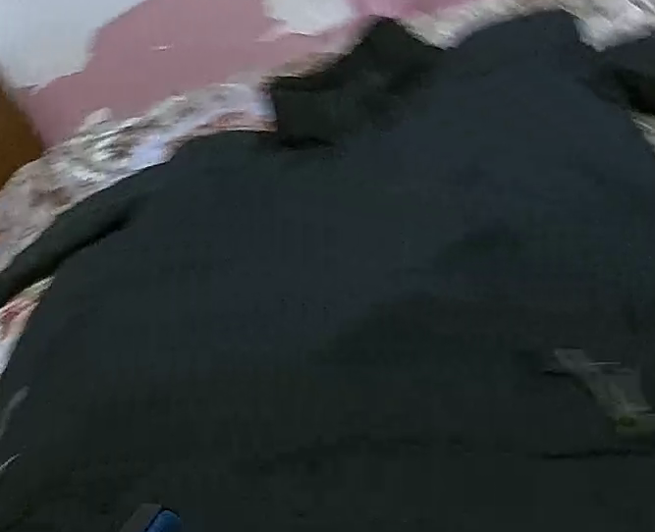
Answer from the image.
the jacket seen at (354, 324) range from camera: 26.9cm
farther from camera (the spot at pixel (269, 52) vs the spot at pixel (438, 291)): the spot at pixel (269, 52)
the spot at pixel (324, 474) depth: 22.2cm
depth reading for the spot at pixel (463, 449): 20.8cm
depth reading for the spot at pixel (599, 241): 27.0cm
